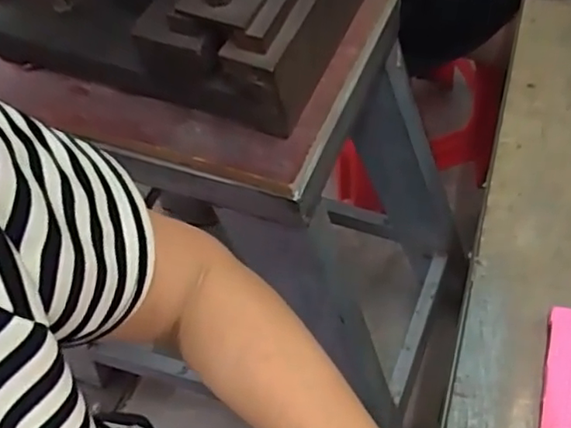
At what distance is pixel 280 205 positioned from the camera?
55.4 centimetres

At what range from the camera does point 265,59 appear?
49.9 cm

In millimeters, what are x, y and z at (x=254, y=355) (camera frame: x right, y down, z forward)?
(-16, 82, 340)

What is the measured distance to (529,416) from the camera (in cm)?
33.8

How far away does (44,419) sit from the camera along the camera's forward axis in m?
0.247

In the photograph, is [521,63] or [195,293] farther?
[521,63]

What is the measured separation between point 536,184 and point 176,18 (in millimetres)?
310

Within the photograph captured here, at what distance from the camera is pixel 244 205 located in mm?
579

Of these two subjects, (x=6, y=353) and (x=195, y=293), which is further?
(x=195, y=293)

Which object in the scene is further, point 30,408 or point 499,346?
point 499,346

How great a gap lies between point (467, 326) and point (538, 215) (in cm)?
11.0

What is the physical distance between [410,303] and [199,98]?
69.9 centimetres

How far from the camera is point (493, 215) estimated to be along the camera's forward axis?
1.425 ft

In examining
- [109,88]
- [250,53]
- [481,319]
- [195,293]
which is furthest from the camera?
[109,88]

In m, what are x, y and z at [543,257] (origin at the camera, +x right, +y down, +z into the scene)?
(0.187, 0.030, 0.399)

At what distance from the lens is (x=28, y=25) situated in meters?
0.618

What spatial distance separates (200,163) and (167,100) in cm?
7.0

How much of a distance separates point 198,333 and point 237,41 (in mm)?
254

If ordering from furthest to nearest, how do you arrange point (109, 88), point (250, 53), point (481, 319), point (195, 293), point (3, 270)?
point (109, 88), point (250, 53), point (481, 319), point (195, 293), point (3, 270)

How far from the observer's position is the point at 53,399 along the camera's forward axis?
0.819 ft

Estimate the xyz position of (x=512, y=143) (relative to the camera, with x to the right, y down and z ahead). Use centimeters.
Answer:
(18.7, -5.9, 46.9)

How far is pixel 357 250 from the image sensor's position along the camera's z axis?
1269 millimetres

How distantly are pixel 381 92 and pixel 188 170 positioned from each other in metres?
0.300
